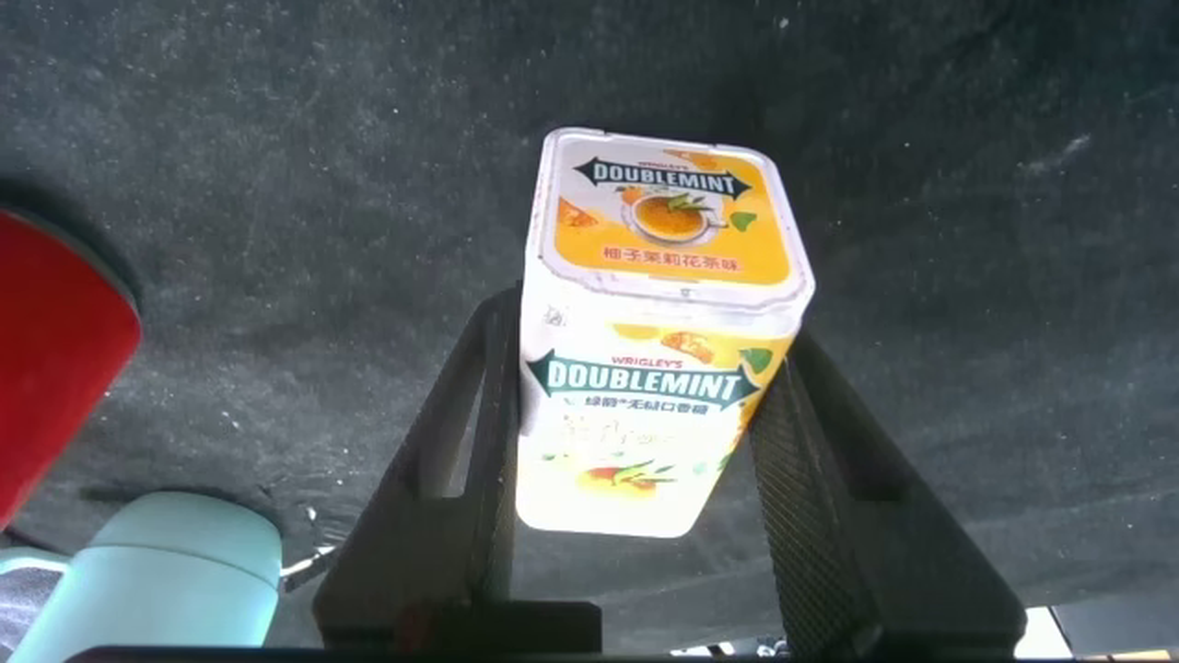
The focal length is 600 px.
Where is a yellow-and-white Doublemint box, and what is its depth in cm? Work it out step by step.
Location: (656, 369)
Edges: (519, 326), (789, 347)
Size in pixels = sqrt((789 - 519)^2 + (347 - 326)^2) = 271 px
Real size ≈ 4.5 cm
Depth = focal length * real size / size in pixels = 600 * 4.5 / 271 = 10.0 cm
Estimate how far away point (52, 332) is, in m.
0.123
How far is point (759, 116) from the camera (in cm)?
10.0
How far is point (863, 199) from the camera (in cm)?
11.1
